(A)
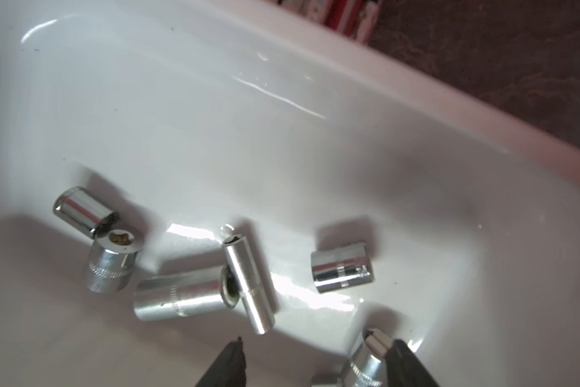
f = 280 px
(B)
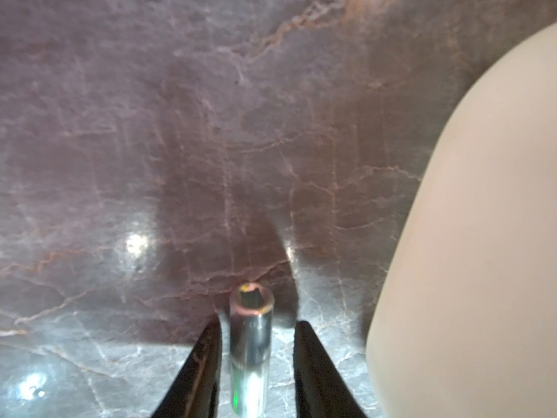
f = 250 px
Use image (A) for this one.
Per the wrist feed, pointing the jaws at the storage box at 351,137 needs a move up.
